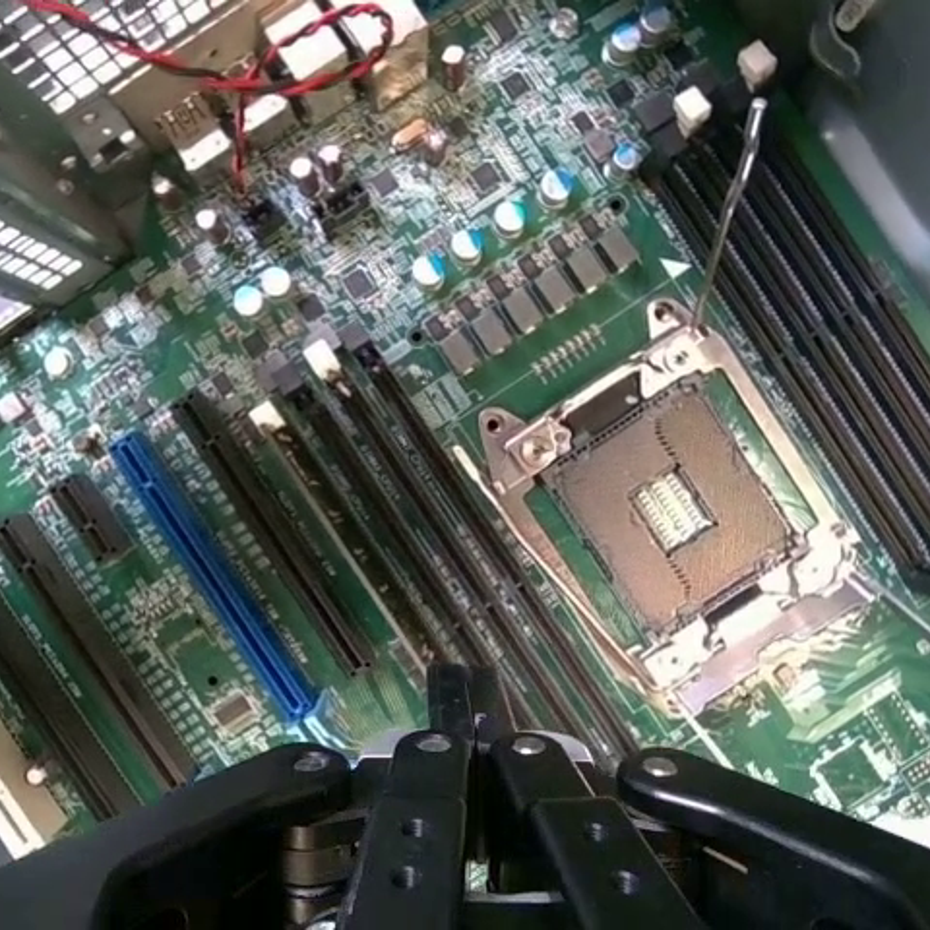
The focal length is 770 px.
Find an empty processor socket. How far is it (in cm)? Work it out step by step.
Location: (679, 506)
Opposite edges: (616, 424), (727, 599)
Size in pixels = sqrt((727 - 616)^2 + (599 - 424)^2) = 207 px
True size ≈ 5.8 cm
Distance = focal length * true size / size in pixels = 770 * 5.8 / 207 = 21.6 cm
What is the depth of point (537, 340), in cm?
21.3
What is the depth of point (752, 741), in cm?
21.4
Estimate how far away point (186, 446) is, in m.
0.22
